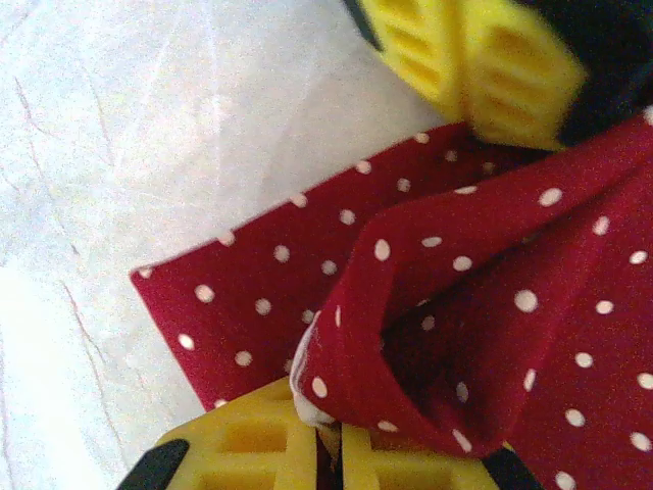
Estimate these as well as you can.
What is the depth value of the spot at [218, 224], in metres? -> It's 0.103 metres away.
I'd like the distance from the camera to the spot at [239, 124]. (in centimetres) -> It's about 10.5 centimetres away.
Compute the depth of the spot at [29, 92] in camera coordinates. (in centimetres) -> Its depth is about 10.0 centimetres.
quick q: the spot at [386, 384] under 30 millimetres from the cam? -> No.
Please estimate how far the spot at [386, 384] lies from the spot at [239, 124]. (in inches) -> Around 3.0 inches, point to point.
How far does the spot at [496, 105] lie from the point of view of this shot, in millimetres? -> Maybe 79 millimetres.
